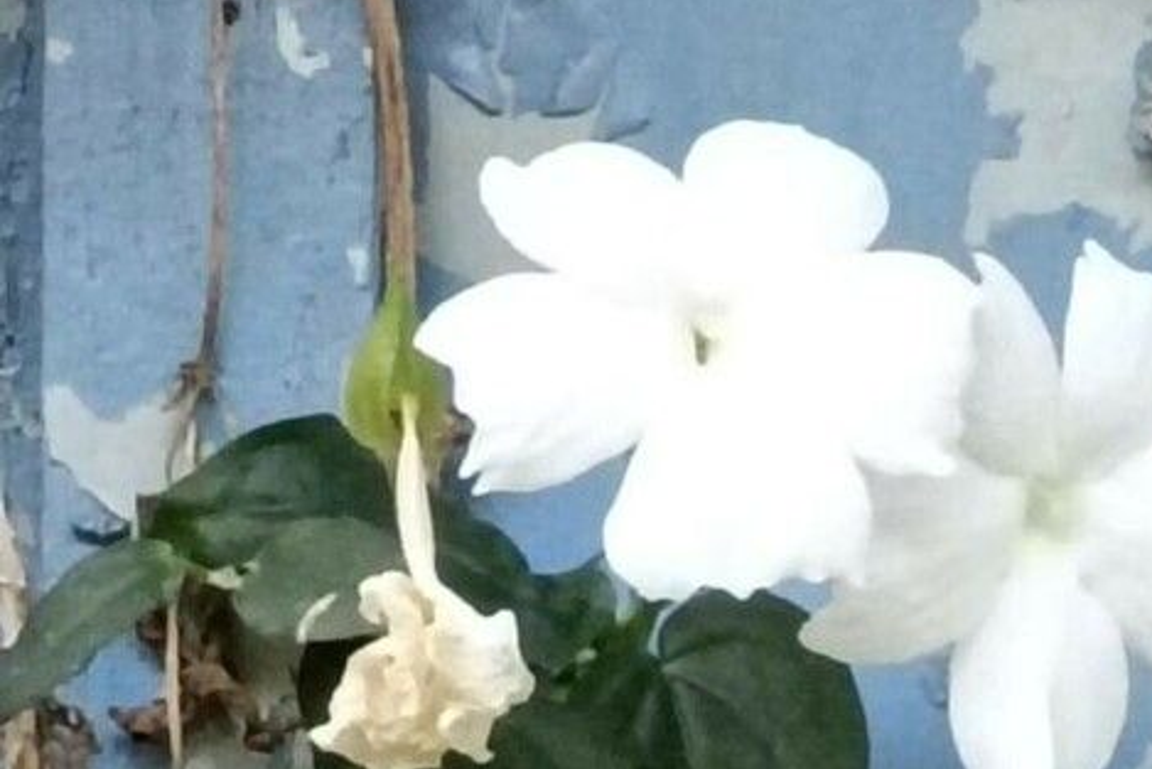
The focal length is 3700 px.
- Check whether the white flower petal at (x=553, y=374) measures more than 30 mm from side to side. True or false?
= False
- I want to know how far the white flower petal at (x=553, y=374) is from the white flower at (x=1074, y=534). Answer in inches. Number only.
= 2.0
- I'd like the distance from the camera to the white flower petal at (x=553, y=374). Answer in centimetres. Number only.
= 30.9
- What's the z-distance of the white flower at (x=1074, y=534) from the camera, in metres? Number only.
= 0.326
